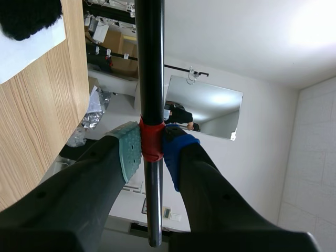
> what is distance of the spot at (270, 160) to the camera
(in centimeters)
265.0 cm
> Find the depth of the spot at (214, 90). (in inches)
106.8 in
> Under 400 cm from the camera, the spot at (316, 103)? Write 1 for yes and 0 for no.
1
